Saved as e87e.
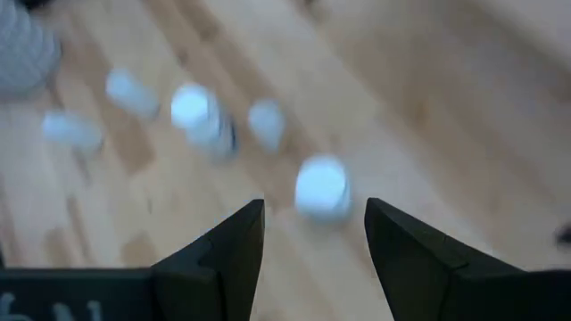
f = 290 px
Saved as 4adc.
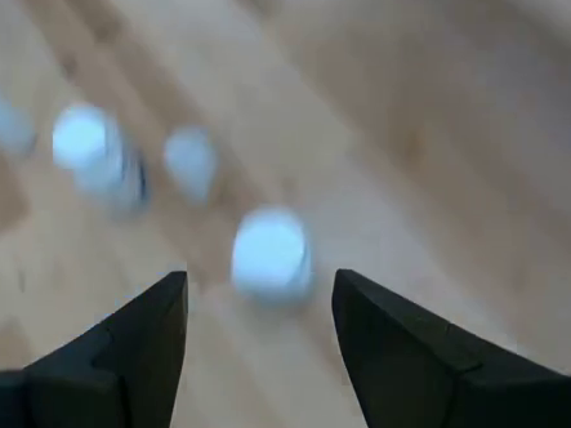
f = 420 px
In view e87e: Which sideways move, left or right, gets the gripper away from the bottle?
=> right
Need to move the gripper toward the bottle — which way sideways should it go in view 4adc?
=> left
